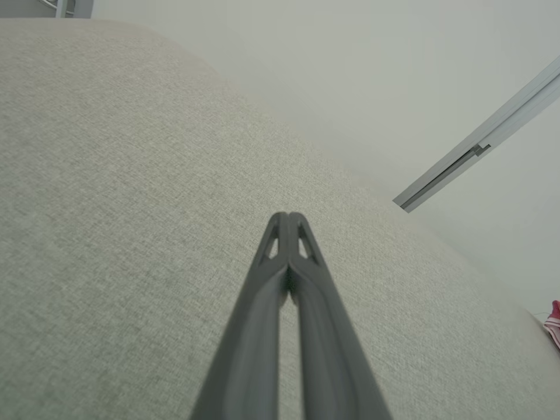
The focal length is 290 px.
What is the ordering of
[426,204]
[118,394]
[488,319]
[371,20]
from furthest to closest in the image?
[426,204] > [371,20] > [488,319] > [118,394]

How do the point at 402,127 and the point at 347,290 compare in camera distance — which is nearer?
the point at 347,290

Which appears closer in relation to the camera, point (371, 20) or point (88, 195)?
point (88, 195)

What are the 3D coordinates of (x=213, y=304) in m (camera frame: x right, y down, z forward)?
(-0.040, 0.058, 0.180)

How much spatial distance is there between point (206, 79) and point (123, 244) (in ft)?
0.968

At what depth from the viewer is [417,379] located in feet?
0.736

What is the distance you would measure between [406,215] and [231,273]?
0.346 meters

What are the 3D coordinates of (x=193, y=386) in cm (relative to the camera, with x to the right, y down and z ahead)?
(-4.4, 9.0, 15.0)

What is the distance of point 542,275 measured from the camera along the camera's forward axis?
76.8 cm

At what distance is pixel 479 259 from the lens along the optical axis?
807mm

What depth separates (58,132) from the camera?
7.89 inches

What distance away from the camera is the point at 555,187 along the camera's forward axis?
0.644 meters

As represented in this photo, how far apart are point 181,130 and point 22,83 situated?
0.386ft

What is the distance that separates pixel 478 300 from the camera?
14.36 inches

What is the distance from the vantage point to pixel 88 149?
20.4 centimetres

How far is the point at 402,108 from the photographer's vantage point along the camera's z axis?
2.165ft

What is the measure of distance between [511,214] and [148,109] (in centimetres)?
85.9

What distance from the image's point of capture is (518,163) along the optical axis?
64.6 centimetres

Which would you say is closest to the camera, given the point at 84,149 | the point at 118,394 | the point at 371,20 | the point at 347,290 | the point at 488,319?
the point at 118,394

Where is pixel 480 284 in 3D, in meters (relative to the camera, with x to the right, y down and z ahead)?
(0.293, 0.110, 0.404)

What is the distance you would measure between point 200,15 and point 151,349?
79.1 centimetres

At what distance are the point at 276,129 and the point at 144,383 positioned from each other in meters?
0.331

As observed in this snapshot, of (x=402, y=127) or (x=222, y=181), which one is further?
(x=402, y=127)
